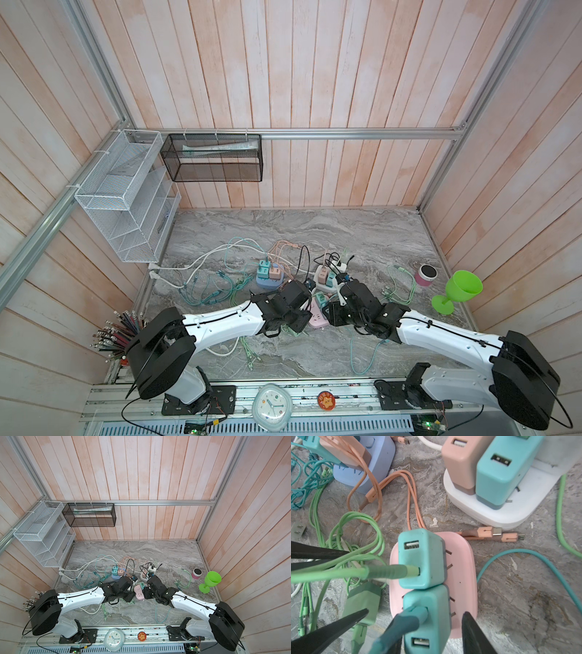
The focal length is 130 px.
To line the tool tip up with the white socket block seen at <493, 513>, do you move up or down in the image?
up
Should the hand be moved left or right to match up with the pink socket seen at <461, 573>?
right
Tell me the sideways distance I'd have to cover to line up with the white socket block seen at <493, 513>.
6.2cm right
